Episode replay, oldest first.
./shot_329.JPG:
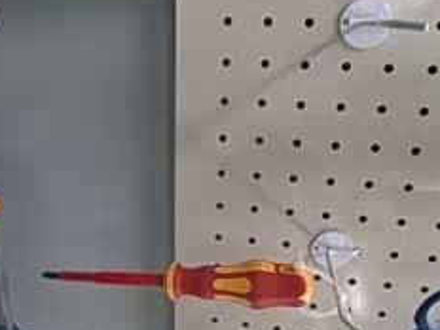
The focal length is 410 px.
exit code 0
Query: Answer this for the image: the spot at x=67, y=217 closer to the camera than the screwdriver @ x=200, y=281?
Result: No
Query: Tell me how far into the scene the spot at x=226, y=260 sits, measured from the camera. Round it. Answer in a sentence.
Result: Along the camera's viewing axis, the spot at x=226, y=260 is 36 centimetres out.
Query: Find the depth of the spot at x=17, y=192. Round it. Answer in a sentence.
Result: The spot at x=17, y=192 has a depth from the camera of 42 centimetres.
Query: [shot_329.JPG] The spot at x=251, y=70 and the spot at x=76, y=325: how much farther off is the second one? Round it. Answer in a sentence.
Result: The difference in camera distance, the spot at x=76, y=325 minus the spot at x=251, y=70, is 14 centimetres.
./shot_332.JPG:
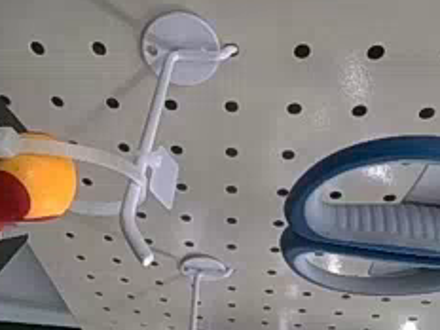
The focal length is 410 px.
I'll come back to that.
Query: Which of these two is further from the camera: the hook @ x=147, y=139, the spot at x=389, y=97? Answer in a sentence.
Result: Between the hook @ x=147, y=139 and the spot at x=389, y=97, the greater distance from the camera belongs to the spot at x=389, y=97.
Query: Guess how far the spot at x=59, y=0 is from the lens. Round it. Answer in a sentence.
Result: The spot at x=59, y=0 is at a depth of 17 centimetres.
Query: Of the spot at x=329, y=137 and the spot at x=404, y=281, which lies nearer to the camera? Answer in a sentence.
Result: Of the spot at x=329, y=137 and the spot at x=404, y=281, the one in front from the camera's view is the spot at x=404, y=281.
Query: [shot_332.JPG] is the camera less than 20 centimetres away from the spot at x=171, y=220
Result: No
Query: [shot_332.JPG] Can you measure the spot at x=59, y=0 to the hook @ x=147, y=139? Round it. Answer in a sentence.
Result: The actual distance between the spot at x=59, y=0 and the hook @ x=147, y=139 is close to 8 centimetres.
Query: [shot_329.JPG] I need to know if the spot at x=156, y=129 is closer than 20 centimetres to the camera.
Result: No
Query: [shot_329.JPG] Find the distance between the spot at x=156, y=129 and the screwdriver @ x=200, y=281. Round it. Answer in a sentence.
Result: The direct distance between the spot at x=156, y=129 and the screwdriver @ x=200, y=281 works out to 15 centimetres.
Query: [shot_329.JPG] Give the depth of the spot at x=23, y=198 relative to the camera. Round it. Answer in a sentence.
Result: The spot at x=23, y=198 sits 42 centimetres from the camera.
